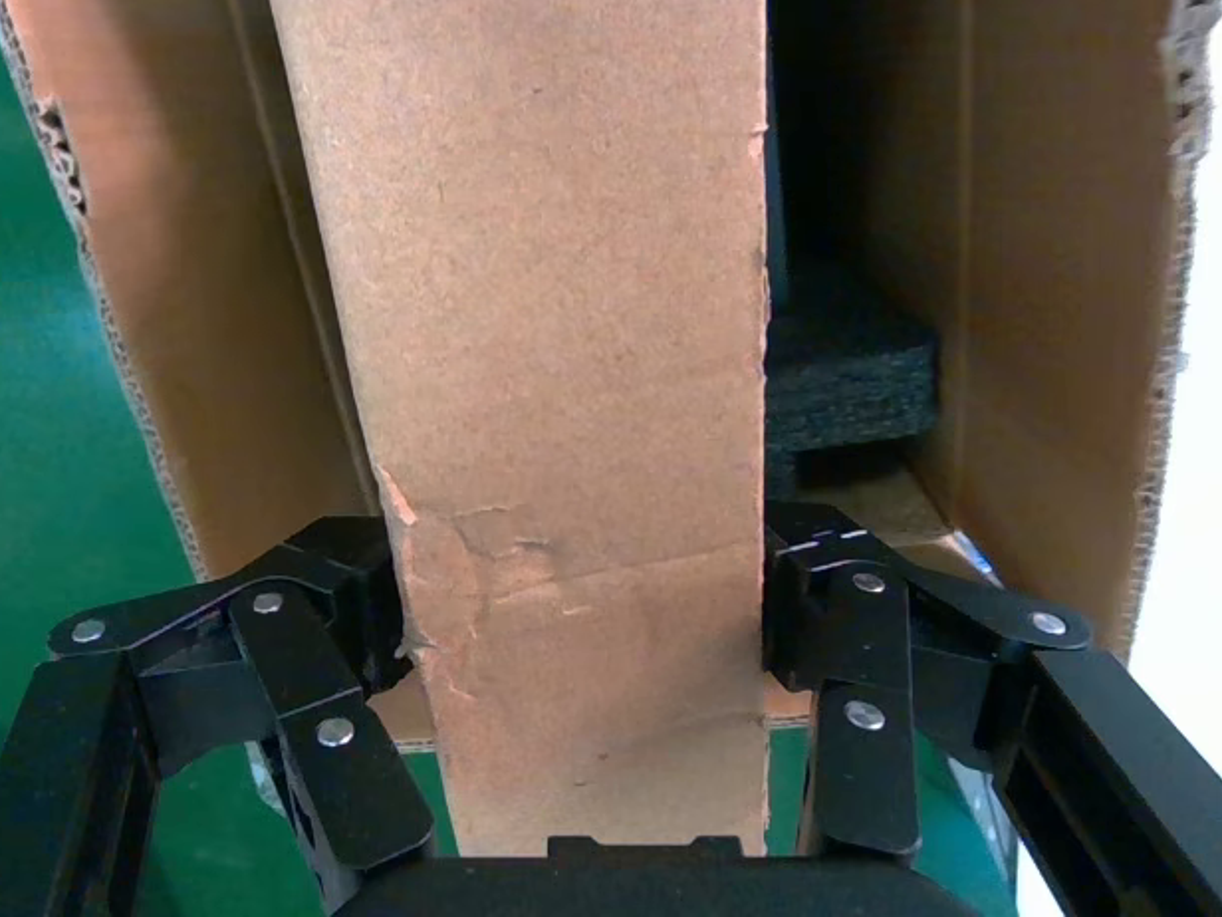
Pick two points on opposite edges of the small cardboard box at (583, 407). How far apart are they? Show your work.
Actual size ≈ 5.4 cm
Edges: (359, 408), (759, 407)
Size in the image = √((759 - 359)² + (408 - 407)²) = 400 px
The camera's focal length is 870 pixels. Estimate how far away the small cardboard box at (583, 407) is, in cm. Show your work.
Distance from the camera = focal length · actual size / size in the image = 870 · 5.4 / 400 = 11.7 cm
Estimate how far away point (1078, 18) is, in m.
0.25
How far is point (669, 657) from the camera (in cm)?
13.2
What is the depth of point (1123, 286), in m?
0.25
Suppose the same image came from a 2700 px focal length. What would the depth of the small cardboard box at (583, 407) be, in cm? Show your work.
Distance from the camera = focal length · actual size / size in the image = 2700 · 5.4 / 400 = 36.5 cm
